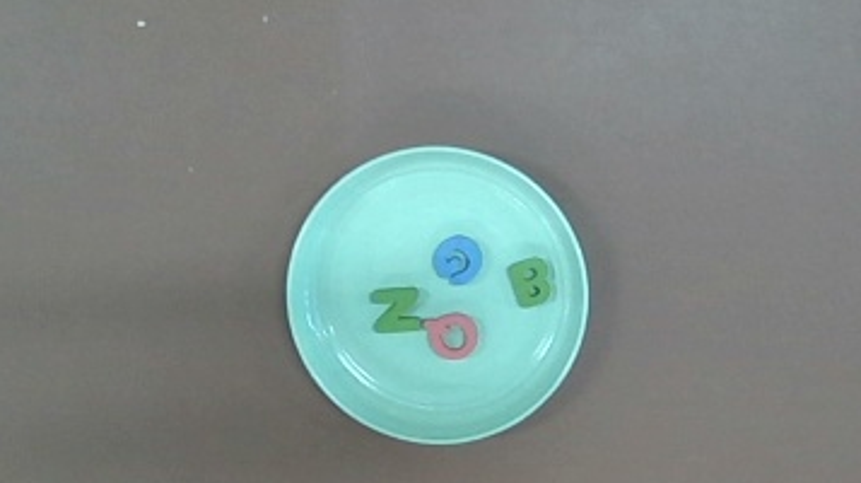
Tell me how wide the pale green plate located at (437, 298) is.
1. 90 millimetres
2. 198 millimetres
2.
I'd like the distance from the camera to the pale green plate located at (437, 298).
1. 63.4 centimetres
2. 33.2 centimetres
1.
